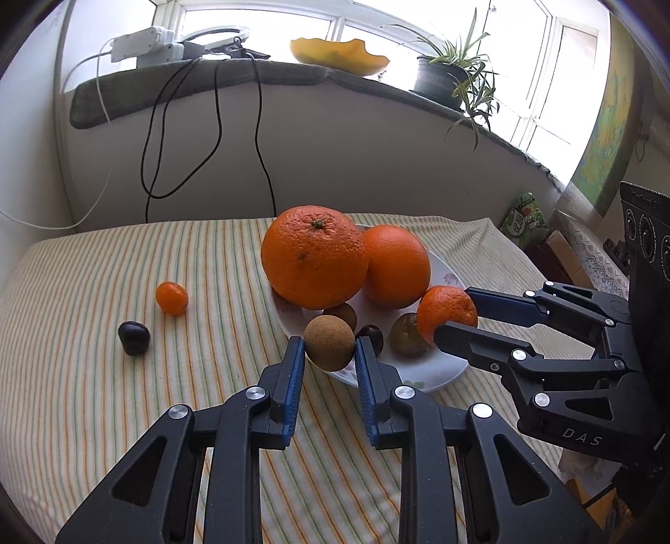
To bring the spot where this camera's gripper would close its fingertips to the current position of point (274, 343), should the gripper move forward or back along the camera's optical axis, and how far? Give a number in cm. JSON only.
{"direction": "forward", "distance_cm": 5.2}

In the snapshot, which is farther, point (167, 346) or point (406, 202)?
point (406, 202)

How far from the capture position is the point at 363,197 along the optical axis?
0.506m

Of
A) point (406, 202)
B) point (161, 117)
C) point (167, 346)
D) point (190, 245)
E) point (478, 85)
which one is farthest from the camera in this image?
point (406, 202)

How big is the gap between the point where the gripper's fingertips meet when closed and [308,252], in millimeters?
54

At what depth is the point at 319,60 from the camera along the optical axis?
319mm

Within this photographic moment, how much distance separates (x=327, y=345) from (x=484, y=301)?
4.12 inches

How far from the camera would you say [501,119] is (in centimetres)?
127.8

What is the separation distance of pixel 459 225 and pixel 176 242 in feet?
1.370

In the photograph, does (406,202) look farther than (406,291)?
Yes

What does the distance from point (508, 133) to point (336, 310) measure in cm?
213.3

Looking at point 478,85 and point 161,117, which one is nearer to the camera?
point 161,117

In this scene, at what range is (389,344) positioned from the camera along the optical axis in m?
0.195

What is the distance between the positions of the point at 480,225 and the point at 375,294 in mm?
349

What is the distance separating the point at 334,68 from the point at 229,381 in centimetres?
46.1

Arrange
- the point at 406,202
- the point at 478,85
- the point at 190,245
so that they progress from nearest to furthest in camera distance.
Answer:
1. the point at 190,245
2. the point at 478,85
3. the point at 406,202

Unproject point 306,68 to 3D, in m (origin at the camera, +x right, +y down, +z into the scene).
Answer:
(-0.035, -0.319, 0.294)

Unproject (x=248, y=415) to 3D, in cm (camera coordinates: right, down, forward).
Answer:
(-2.5, 4.2, 6.8)

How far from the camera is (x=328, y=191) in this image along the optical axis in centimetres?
46.9

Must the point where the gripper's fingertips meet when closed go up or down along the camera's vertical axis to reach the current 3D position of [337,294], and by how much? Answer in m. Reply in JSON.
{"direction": "up", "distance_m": 0.024}

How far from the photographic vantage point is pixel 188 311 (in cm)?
18.4

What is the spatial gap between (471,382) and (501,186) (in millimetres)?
692

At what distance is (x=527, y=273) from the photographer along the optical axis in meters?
0.341

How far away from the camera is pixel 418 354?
181 mm

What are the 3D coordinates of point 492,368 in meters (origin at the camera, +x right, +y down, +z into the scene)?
(0.077, 0.043, 0.099)

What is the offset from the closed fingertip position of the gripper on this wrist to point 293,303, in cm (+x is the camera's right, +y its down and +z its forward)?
(-2.4, -1.9, 3.6)

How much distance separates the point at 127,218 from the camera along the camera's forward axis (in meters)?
0.340
